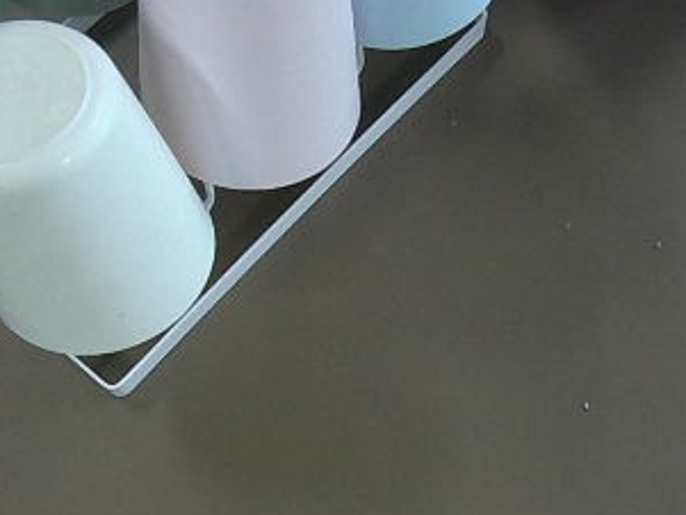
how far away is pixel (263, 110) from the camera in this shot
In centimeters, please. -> 33.2 cm
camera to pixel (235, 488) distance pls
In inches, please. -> 16.2 in
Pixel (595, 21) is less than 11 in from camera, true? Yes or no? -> no
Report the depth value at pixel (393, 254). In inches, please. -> 17.4 in
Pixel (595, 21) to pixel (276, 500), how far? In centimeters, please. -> 25.2 cm
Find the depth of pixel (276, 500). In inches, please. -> 16.1 in
